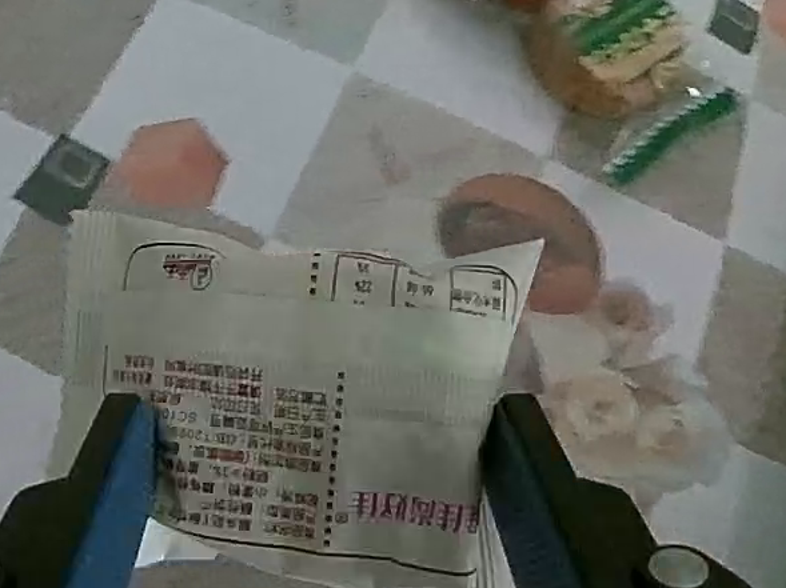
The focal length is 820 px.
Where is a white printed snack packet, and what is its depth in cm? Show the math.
Position in the image: (327, 392)
Endpoints: (281, 572), (304, 251)
Apparent span = √((304 − 281)² + (572 − 251)²) = 322 px
Actual span ≈ 4.9 cm
Depth = focal length × actual span ÷ apparent span = 820 × 4.9 ÷ 322 = 12.5 cm
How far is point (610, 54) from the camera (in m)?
0.236
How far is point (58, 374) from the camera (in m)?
0.206
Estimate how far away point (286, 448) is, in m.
0.115
